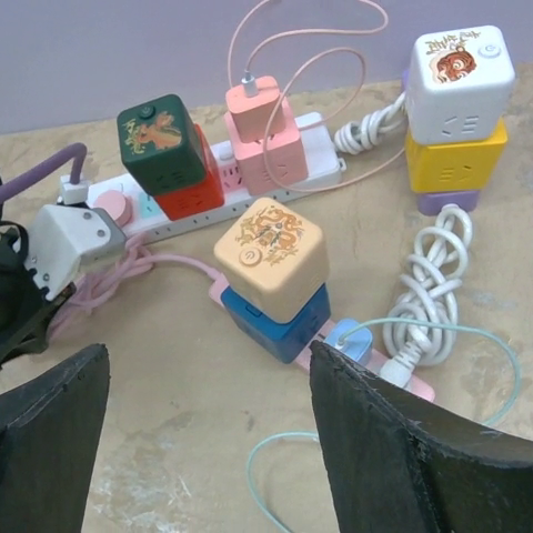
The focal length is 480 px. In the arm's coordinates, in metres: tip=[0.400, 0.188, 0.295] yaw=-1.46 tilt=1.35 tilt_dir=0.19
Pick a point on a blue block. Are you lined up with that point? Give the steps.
Blue block: at (284, 339)
Going straight down, the gripper lands at: (320, 475)
Error right in the image ≈ -0.006 m
Error up in the image ≈ 0.081 m
Image right, in the arm's axes = (cos(yaw), sin(yaw)) = (cos(-1.46), sin(-1.46)) = (0.111, -0.994)
Image up, in the arm's axes = (-sin(yaw), cos(yaw)) = (0.994, 0.111)
Move = error right × image right + error up × image up = -0.006 × (0.111, -0.994) + 0.081 × (0.994, 0.111) = (0.080, 0.015) m
Goal = tip + move = (0.400, 0.188) + (0.080, 0.015) = (0.480, 0.203) m
Length of the move = √(0.080² + 0.015²) = 0.081 m
Lined up (within 0.02 m)? 0.081 ≥ 0.02, so no
